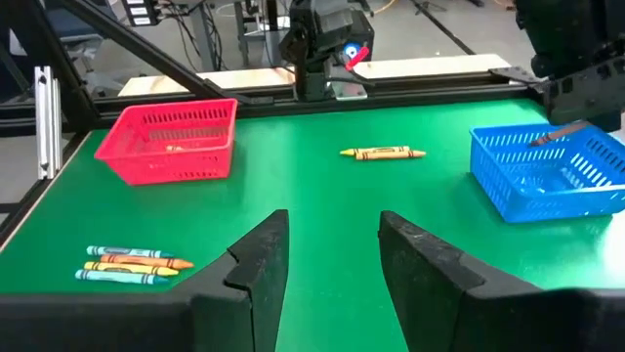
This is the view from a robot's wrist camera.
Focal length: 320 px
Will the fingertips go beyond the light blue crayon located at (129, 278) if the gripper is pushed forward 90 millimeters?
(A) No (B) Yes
A
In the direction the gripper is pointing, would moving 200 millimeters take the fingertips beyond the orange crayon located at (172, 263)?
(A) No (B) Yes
B
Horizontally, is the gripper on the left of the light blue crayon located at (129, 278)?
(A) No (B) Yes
A
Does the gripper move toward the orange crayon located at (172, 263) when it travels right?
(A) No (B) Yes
A
